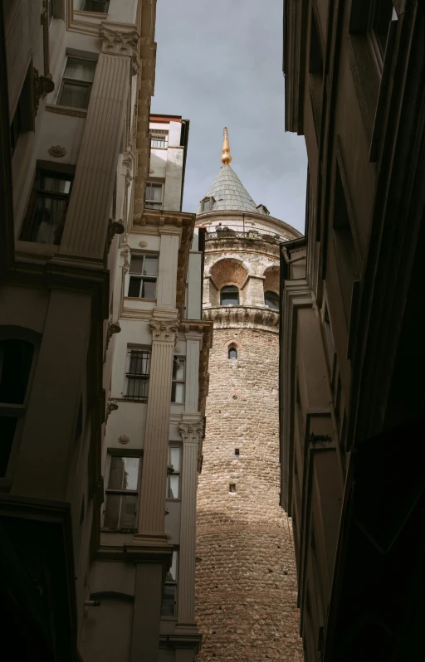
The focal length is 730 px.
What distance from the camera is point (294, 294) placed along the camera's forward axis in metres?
16.5

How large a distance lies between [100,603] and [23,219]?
26.3 ft

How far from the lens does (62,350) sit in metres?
9.48

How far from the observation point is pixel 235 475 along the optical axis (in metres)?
38.4

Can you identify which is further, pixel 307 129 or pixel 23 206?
pixel 307 129

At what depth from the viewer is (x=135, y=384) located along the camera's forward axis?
19375 mm

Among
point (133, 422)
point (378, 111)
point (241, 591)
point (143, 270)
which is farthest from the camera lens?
point (241, 591)

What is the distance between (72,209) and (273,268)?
40.7 meters

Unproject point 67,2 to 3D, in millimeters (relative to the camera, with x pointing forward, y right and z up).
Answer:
(14586, -2914, 6621)

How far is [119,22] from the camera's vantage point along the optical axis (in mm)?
15320

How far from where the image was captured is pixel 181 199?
25.1m

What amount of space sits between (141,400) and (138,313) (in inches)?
117

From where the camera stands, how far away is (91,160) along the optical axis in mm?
12125

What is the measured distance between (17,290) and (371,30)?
230 inches

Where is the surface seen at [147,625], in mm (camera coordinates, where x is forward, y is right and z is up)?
(14547, -1307, -5904)

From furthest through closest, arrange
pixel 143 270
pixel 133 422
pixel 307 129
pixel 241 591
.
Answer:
pixel 241 591 → pixel 143 270 → pixel 133 422 → pixel 307 129

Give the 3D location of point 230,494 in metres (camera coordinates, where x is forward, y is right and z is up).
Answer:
(37.66, 0.93, -8.47)

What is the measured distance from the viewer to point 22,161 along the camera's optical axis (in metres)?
11.3

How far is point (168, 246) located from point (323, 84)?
1139 cm

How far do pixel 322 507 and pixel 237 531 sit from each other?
2426cm

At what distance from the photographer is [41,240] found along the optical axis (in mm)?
11070

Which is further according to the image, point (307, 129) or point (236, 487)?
point (236, 487)

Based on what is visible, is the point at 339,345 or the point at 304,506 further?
the point at 304,506
